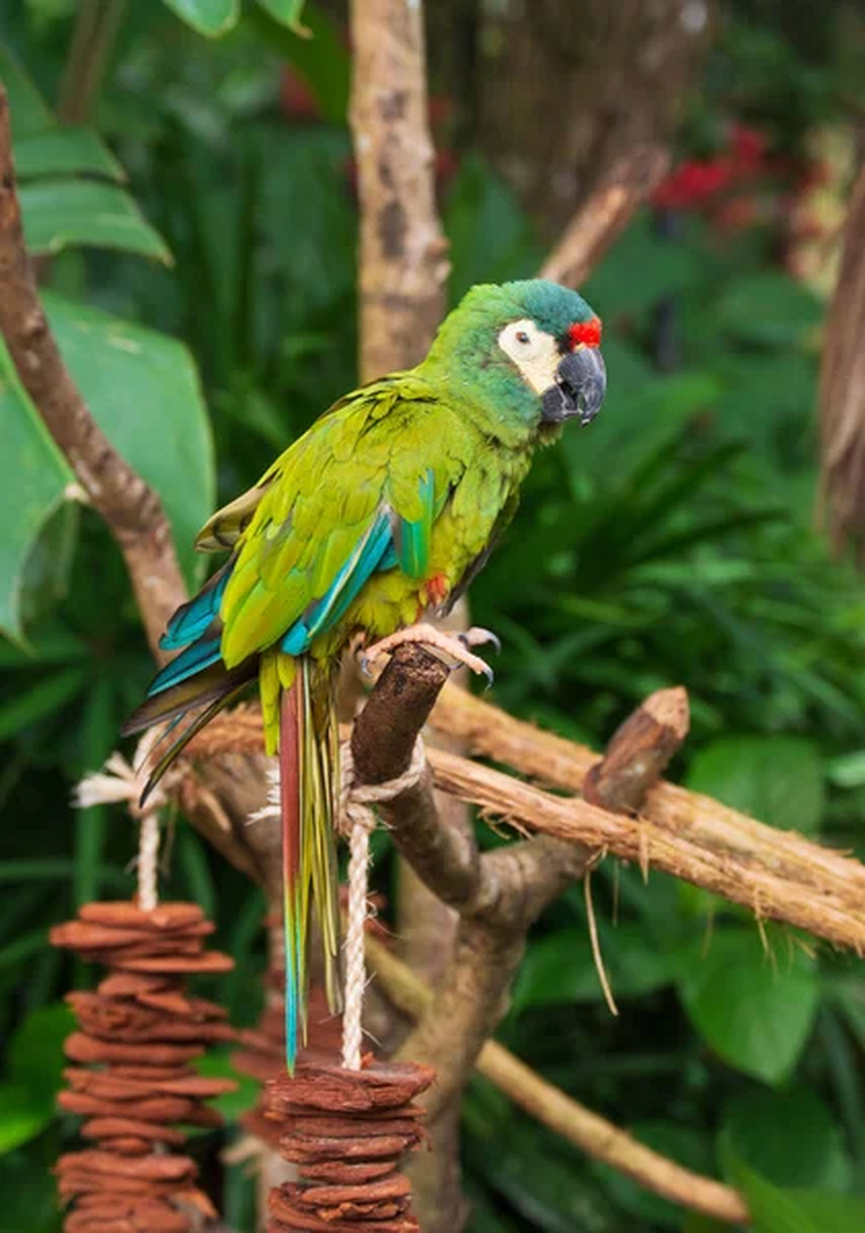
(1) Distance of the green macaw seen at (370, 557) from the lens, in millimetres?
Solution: 1075 mm.
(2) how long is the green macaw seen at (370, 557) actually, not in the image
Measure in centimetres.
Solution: 38.5 cm.
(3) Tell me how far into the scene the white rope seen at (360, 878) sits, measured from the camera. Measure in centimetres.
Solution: 100.1 cm.
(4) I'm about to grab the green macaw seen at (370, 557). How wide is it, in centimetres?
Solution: 13.8 cm.
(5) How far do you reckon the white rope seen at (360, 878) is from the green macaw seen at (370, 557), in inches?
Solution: 6.3 in.
